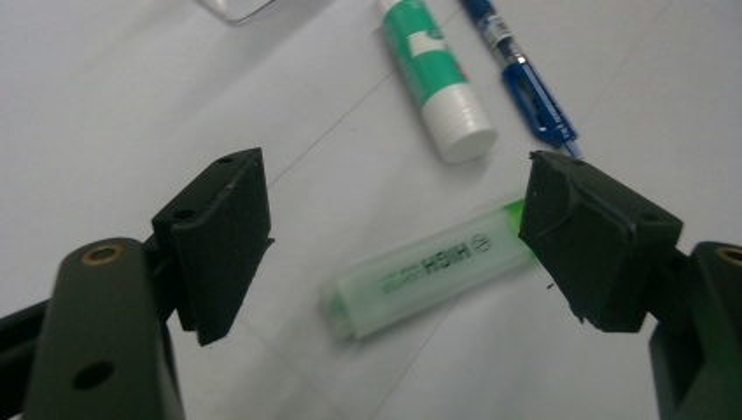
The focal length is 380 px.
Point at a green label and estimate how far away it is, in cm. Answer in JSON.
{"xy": [429, 65], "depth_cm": 17.0}
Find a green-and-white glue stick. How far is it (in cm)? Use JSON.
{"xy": [454, 116], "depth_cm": 16.0}
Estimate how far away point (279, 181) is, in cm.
17.0
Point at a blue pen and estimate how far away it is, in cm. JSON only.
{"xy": [552, 130], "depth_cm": 17.7}
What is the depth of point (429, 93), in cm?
16.7
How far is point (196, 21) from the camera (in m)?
0.21
